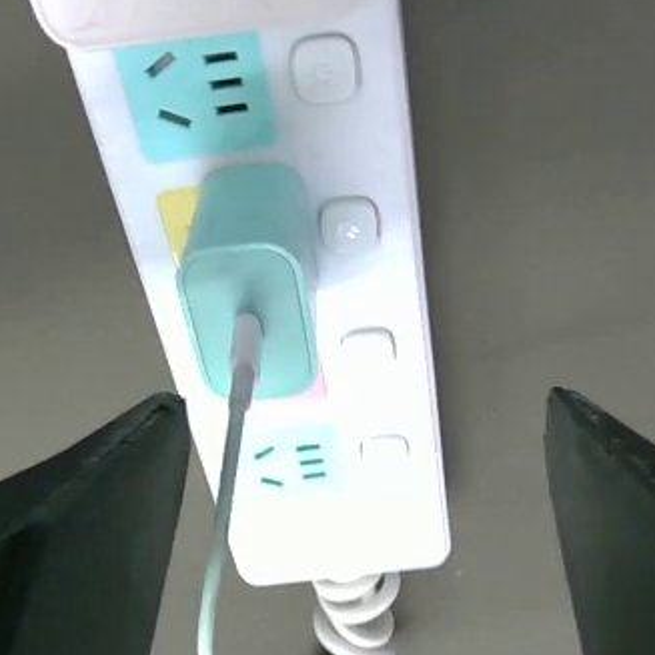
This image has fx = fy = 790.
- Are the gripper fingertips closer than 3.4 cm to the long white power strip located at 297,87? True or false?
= false
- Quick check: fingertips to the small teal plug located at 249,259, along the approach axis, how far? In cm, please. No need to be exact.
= 3
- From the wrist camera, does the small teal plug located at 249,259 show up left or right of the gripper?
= left
